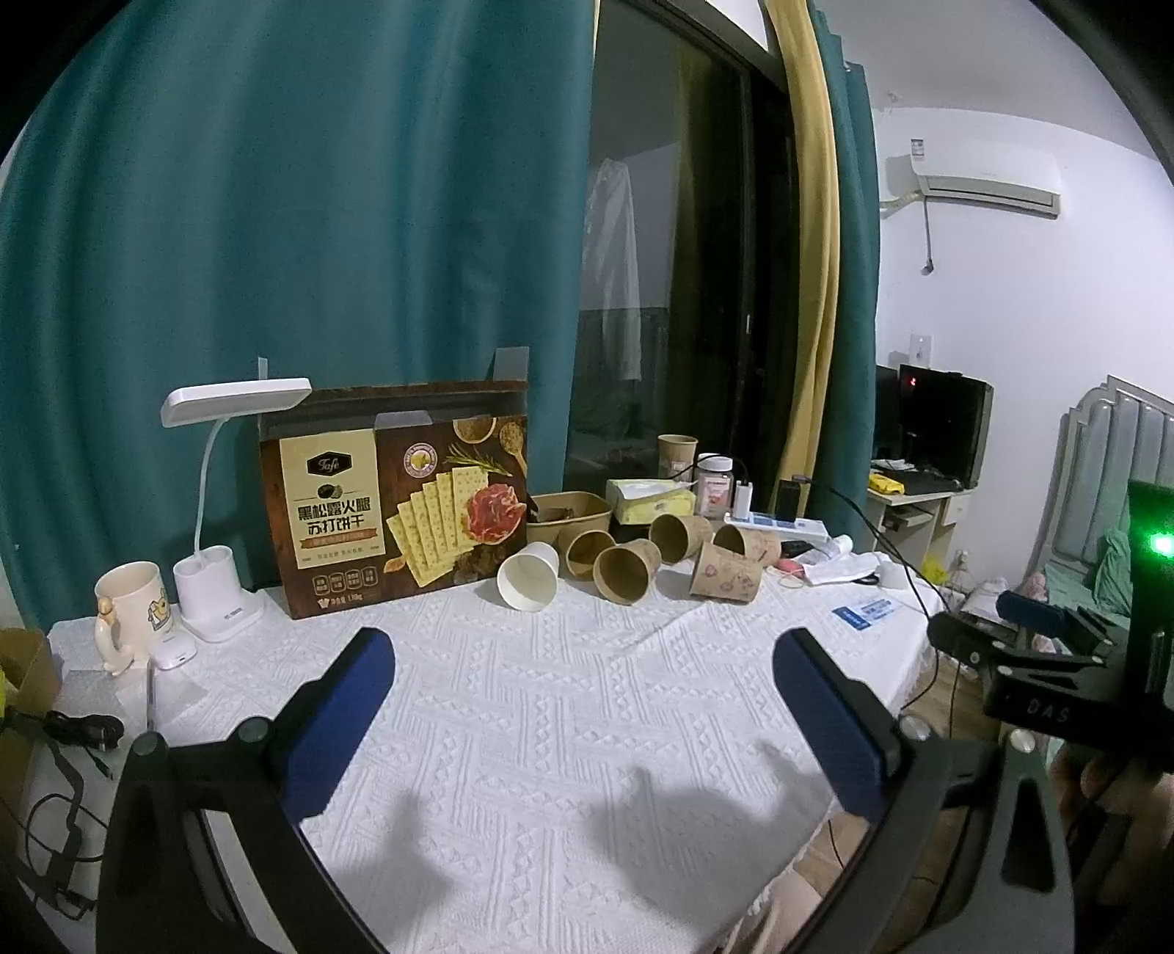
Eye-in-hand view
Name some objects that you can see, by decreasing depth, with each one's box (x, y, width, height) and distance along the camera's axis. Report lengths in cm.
black computer monitor: [899, 365, 94, 123], 138.2 cm
teal curtain: [808, 7, 72, 527], 108.4 cm
paper cup: [657, 434, 41, 47], 80.9 cm
paper cup: [649, 514, 65, 50], 65.6 cm
paper cup: [558, 527, 58, 52], 62.2 cm
paper cup: [713, 524, 68, 43], 60.1 cm
paper cup: [593, 539, 67, 66], 55.9 cm
paper cup: [497, 542, 61, 70], 52.8 cm
paper cup: [690, 541, 73, 62], 52.7 cm
blue and white packet: [832, 597, 64, 33], 49.7 cm
cardboard box: [260, 381, 268, 238], 47.2 cm
white desk lamp: [160, 378, 152, 264], 39.0 cm

